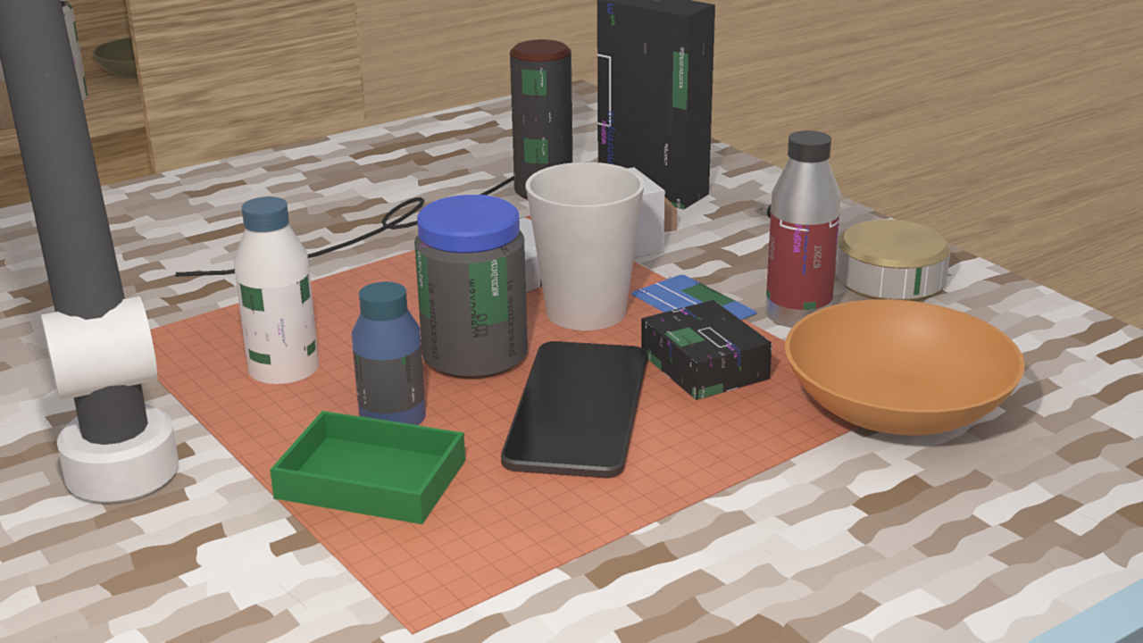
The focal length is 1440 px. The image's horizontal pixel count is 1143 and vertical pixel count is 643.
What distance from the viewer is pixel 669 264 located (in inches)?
45.48

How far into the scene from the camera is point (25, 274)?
1155 millimetres

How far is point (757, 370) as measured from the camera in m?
0.977

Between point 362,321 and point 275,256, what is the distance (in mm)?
90

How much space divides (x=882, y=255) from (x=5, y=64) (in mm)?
622

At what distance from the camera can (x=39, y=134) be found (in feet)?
2.723

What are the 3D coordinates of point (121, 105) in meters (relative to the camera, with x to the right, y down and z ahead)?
(-0.584, -0.280, 1.868)

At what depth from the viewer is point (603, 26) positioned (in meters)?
1.230

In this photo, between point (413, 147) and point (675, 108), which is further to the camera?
point (413, 147)

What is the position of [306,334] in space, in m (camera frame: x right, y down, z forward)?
(-0.182, 0.009, 0.987)

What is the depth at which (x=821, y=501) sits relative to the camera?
0.859m

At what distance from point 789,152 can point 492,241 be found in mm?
227

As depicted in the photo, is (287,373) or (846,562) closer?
(846,562)

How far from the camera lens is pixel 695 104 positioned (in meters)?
1.220

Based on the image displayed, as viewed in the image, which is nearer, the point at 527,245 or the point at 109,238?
the point at 109,238

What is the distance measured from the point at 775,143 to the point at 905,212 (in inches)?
20.43

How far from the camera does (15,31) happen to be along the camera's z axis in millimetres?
829
